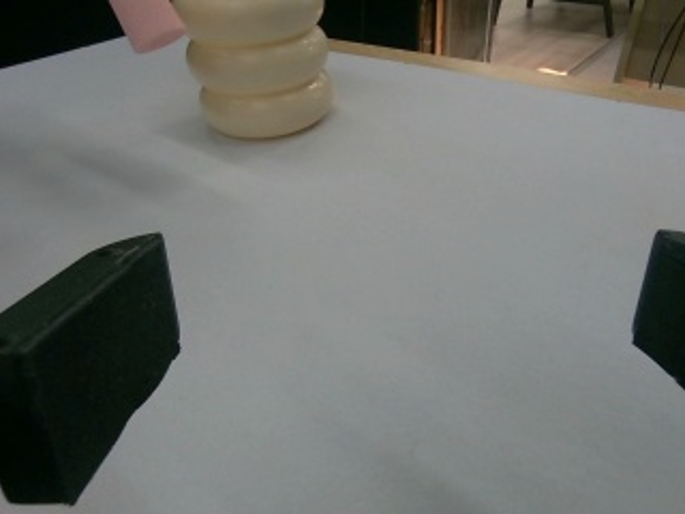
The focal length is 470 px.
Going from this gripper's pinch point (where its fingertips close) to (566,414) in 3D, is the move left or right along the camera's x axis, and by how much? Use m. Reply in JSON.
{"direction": "right", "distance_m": 0.060}

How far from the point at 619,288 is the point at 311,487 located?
6.00 inches

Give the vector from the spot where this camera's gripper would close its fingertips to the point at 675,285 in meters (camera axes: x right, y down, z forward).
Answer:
(0.042, -0.001, -0.035)

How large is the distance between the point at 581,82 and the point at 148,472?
18.70 inches

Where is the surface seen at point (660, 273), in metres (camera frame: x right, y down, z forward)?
(0.057, 0.003, 0.079)

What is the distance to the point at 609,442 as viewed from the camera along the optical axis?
5.70 inches

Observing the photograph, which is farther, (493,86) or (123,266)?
(493,86)

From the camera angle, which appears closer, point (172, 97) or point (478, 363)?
point (478, 363)

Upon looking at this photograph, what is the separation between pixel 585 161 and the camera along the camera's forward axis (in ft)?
0.934

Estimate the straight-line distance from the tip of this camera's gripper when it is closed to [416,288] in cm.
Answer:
10.0

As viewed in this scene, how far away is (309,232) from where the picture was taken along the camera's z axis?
25.2 centimetres

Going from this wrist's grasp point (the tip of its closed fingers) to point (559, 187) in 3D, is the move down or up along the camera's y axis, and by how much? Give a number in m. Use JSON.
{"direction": "up", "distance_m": 0.047}

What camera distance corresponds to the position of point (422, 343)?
18.5 centimetres

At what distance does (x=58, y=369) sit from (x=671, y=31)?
1546mm

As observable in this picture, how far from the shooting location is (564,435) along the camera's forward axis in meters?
0.148

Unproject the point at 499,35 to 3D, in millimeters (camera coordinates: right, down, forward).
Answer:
(1031, -1450, 2967)

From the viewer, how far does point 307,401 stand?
169 millimetres

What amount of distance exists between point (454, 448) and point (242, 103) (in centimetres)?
27.0

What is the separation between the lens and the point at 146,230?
268 mm

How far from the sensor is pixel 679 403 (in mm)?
151

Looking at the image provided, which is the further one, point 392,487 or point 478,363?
point 478,363

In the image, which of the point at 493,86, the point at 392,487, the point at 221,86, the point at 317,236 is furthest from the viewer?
the point at 493,86

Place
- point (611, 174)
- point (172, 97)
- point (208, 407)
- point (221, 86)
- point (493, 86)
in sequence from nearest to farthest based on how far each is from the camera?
point (208, 407), point (611, 174), point (221, 86), point (493, 86), point (172, 97)

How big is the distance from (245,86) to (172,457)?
24.5cm

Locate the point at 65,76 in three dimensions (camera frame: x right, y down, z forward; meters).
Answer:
(-0.299, -0.196, 0.519)

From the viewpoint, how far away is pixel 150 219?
275 millimetres

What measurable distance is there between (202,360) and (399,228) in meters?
0.119
